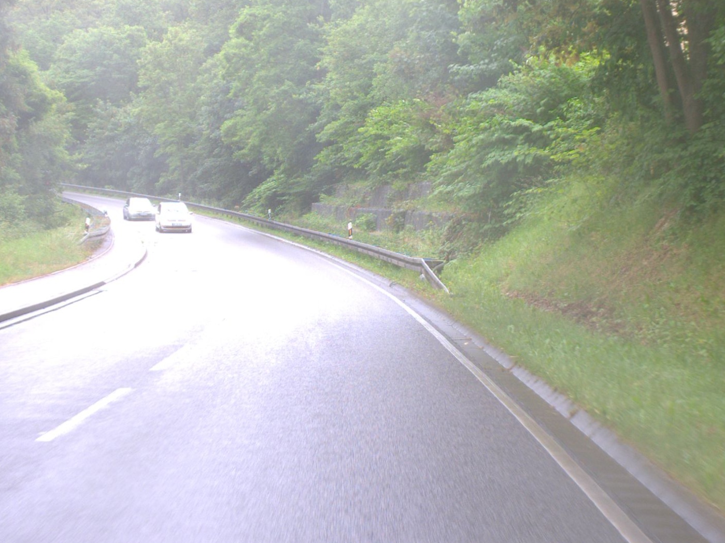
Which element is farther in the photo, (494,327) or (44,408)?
(494,327)

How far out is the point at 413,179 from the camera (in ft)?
214

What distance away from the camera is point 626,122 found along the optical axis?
1311 inches

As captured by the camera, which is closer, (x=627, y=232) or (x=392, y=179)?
(x=627, y=232)

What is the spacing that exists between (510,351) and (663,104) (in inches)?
467

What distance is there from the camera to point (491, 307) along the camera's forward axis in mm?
28774

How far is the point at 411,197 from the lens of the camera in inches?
2561

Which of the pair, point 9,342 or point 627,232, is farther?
point 627,232

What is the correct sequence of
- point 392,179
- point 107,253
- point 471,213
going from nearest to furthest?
point 471,213 < point 107,253 < point 392,179

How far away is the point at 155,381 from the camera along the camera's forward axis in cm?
1708

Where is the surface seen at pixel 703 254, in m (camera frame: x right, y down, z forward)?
(5.19, -0.25, 27.02)

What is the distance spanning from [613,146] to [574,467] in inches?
956

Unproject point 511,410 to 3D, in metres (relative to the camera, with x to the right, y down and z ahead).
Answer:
(1.23, 1.15, 14.69)

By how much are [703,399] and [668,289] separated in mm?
13645

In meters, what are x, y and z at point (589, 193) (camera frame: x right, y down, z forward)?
(4.78, -1.63, 37.34)

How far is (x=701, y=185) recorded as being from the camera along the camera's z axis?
2856 cm

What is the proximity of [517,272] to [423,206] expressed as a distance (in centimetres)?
2112

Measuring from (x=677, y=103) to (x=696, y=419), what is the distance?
1850 centimetres

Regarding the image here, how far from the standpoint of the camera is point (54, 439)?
12.5m

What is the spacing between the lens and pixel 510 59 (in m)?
49.9

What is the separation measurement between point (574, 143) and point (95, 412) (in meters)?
29.5

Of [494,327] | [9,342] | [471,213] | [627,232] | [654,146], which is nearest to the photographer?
[9,342]

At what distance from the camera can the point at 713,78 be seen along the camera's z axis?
97.3 feet
